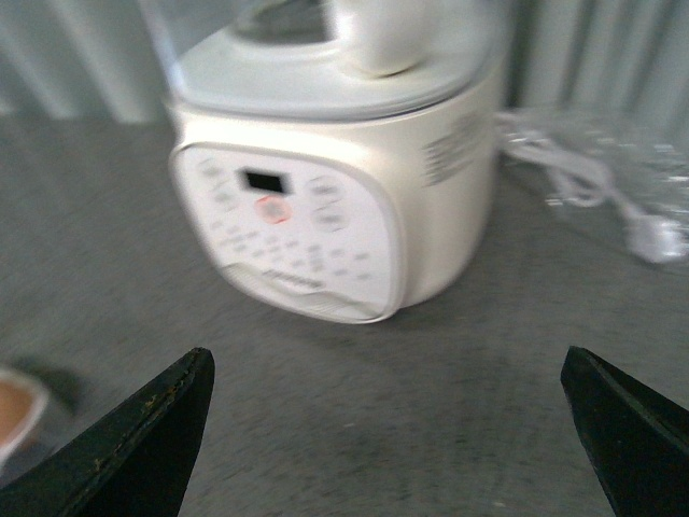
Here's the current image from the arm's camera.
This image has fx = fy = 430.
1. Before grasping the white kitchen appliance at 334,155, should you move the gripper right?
no
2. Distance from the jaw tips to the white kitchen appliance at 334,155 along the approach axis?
129 mm
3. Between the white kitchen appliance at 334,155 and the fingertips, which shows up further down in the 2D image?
the fingertips
